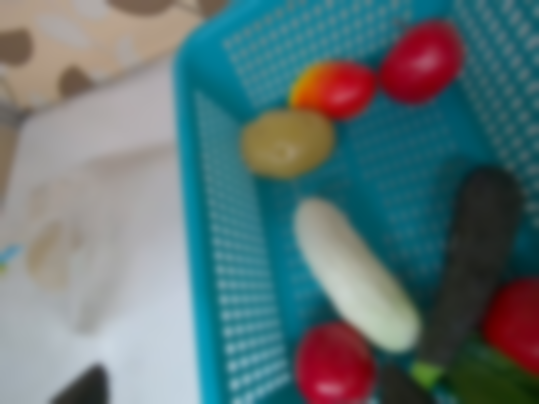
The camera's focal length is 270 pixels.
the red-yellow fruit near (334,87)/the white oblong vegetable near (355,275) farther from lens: the red-yellow fruit
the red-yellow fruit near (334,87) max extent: 2.9 inches
